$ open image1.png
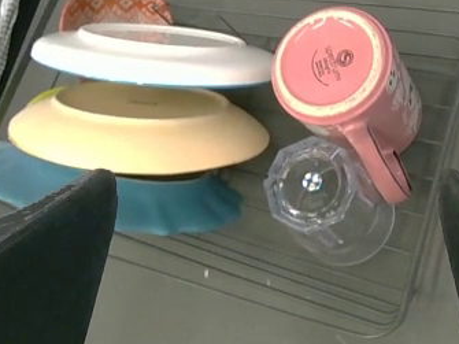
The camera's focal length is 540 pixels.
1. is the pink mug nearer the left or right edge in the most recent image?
right
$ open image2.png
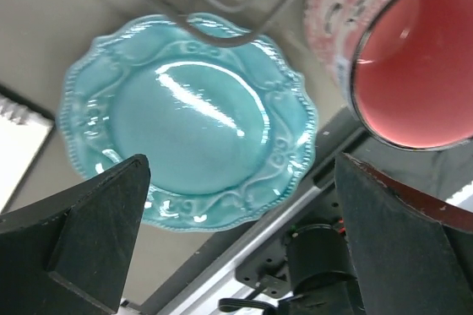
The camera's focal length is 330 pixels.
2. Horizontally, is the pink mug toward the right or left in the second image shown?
right
